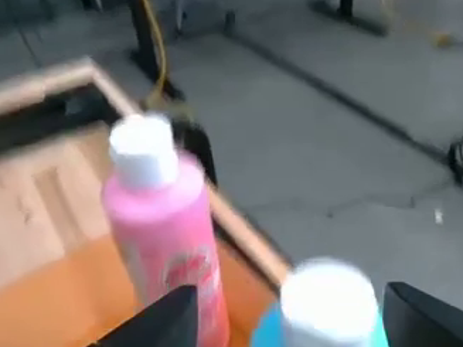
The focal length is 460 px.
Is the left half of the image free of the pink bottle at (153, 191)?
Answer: no
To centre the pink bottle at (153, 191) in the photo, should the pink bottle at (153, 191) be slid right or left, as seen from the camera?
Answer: right
